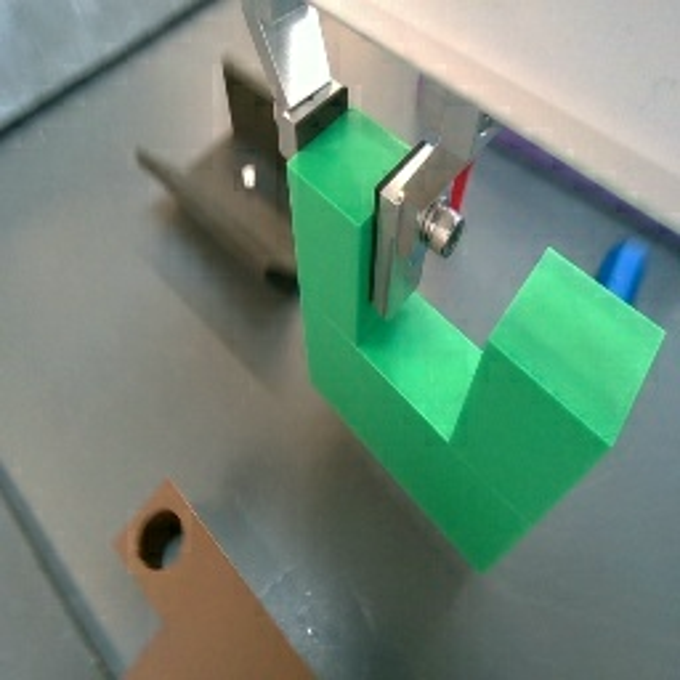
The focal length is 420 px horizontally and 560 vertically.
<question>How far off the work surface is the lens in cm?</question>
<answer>21.0 centimeters</answer>
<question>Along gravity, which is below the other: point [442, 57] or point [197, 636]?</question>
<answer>point [197, 636]</answer>
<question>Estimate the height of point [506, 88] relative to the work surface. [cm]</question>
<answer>17.0 centimeters</answer>
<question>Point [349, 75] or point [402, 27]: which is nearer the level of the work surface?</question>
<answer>point [349, 75]</answer>
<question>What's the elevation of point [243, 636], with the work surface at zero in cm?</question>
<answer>10.1 centimeters</answer>
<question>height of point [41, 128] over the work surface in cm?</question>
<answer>0.0 centimeters</answer>
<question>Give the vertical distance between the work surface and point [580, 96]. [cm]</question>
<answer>17.4 centimeters</answer>
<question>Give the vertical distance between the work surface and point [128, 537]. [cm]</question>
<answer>3.0 centimeters</answer>
